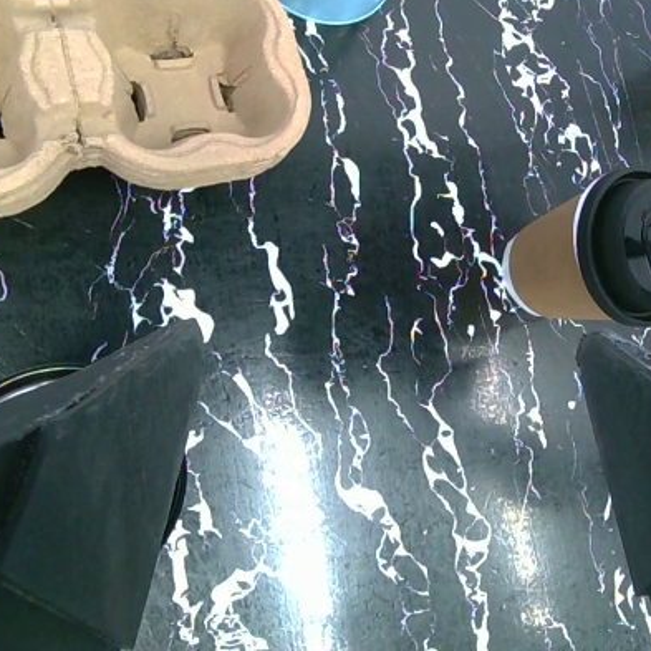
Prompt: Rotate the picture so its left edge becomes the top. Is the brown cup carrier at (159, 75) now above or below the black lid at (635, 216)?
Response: above

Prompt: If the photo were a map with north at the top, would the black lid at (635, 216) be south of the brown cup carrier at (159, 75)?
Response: yes

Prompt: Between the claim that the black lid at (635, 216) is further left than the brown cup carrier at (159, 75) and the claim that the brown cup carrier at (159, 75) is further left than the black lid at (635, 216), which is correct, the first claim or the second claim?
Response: the second claim

